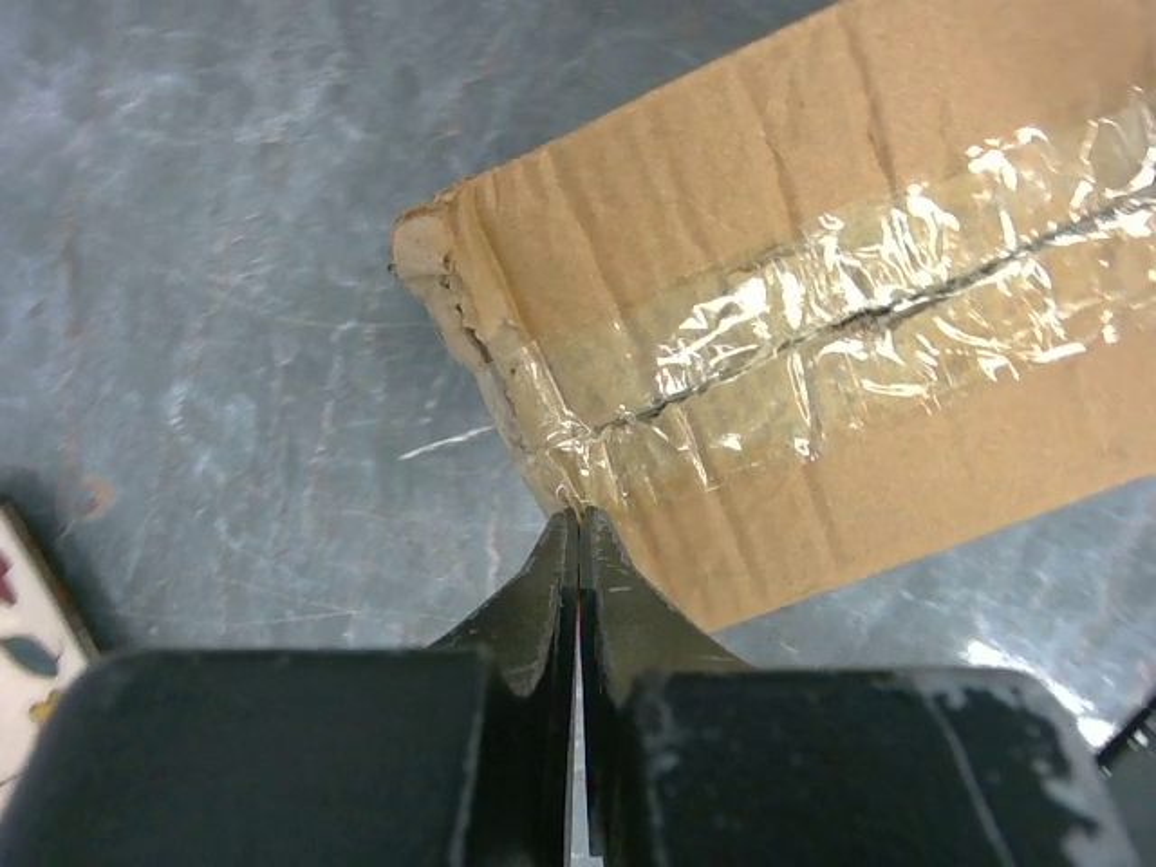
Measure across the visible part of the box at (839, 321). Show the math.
Real size ≈ 10.6 cm
Edges: (743, 50), (924, 557)
Size in pixels = √((924 - 743)² + (557 - 50)²) = 538 px
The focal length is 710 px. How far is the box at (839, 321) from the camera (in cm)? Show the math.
Distance from the camera = focal length · real size / size in pixels = 710 · 10.6 / 538 = 14.0 cm
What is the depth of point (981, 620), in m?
0.30
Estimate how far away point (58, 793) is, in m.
0.03
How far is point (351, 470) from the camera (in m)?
0.30
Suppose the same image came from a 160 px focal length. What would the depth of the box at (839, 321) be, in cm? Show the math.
Distance from the camera = focal length · real size / size in pixels = 160 · 10.6 / 538 = 3.2 cm
